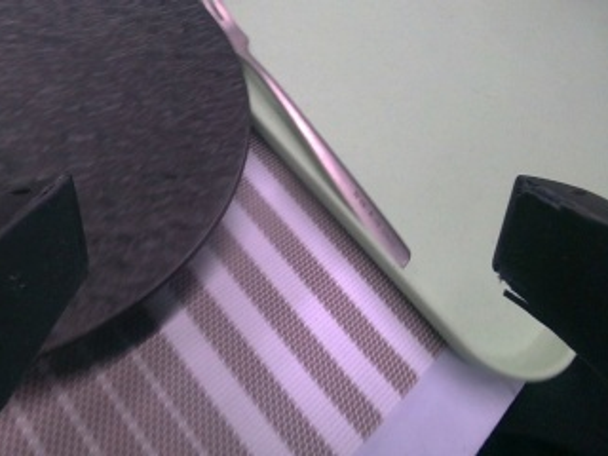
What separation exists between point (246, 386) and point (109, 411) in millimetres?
46

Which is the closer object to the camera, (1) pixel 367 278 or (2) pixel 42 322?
(2) pixel 42 322

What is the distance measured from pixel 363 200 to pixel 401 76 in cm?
9.2

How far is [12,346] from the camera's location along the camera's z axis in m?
0.061

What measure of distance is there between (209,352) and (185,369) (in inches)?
0.41

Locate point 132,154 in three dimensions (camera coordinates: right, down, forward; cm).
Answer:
(-6.8, -2.9, 15.7)

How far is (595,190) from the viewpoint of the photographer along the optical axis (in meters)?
0.242

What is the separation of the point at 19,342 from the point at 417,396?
0.143 m

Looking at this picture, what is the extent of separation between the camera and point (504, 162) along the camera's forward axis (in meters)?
0.232

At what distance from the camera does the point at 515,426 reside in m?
0.174

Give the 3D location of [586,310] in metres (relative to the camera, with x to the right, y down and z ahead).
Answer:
(0.046, 0.014, 0.073)

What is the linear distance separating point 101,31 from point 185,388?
0.160 metres

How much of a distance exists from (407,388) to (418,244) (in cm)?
6.3

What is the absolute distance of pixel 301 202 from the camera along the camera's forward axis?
18.7 cm

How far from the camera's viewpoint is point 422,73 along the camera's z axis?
247mm

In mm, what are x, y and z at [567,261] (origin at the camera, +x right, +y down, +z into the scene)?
(45, 6, 75)

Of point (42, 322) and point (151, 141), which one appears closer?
point (42, 322)

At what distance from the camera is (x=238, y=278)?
0.163 meters

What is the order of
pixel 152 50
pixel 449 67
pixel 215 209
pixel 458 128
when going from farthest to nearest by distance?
pixel 449 67 → pixel 458 128 → pixel 152 50 → pixel 215 209

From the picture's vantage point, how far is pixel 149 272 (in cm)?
13.2

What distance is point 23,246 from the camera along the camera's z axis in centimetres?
6.2

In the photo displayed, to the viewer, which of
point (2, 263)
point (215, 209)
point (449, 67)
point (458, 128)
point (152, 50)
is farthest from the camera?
point (449, 67)
